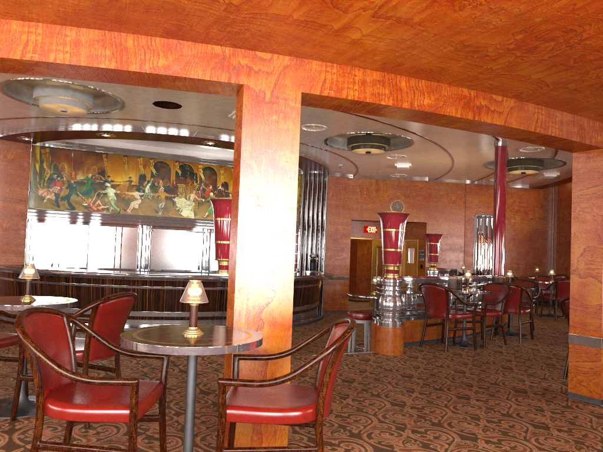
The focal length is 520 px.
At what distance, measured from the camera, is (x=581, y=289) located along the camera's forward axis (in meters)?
4.30

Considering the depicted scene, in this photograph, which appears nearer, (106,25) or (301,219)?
(106,25)

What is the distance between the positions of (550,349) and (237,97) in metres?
5.56

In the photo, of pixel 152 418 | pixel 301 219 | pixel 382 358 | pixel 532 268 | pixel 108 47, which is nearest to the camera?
pixel 152 418

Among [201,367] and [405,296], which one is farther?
[405,296]

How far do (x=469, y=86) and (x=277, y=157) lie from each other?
4.65ft

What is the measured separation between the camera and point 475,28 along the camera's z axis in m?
2.57

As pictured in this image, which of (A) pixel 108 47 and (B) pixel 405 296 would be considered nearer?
(A) pixel 108 47

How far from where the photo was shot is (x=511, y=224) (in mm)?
14358

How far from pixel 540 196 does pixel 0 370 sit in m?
13.9

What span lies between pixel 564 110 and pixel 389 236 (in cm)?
249

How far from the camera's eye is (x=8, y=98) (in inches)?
301

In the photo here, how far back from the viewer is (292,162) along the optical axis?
119 inches

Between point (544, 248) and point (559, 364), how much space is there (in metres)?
9.73

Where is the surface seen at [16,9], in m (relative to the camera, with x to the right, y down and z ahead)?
(-1.39, -1.09, 2.55)

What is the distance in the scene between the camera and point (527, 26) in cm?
252

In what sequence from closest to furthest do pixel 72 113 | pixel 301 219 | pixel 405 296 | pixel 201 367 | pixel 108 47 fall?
1. pixel 108 47
2. pixel 201 367
3. pixel 405 296
4. pixel 72 113
5. pixel 301 219

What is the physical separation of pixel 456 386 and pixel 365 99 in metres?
2.75

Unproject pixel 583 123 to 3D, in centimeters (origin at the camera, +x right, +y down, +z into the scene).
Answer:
(218, -85, 404)

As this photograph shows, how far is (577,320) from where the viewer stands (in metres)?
4.31

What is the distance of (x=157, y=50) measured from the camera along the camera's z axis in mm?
2824

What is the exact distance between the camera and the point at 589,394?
4.21m

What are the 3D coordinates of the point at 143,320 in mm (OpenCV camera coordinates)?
(-2783, 1542, 9225)
